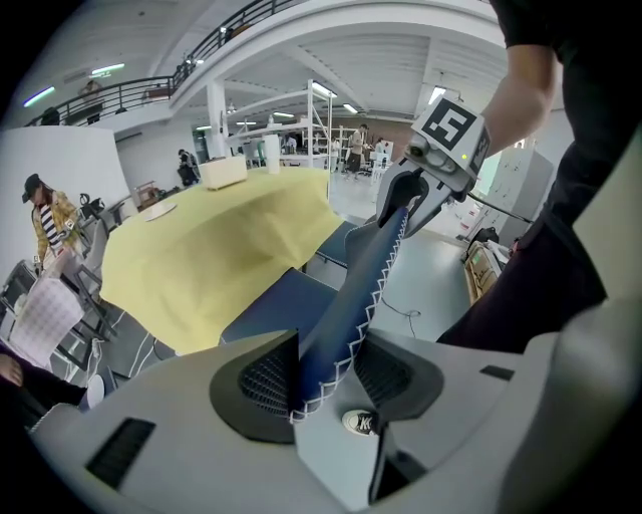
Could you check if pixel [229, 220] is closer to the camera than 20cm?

no

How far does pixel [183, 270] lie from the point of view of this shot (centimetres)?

34cm

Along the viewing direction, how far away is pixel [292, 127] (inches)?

67in

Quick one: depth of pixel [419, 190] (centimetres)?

23cm

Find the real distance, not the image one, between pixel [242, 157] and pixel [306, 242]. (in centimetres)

56cm

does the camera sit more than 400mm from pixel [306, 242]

yes

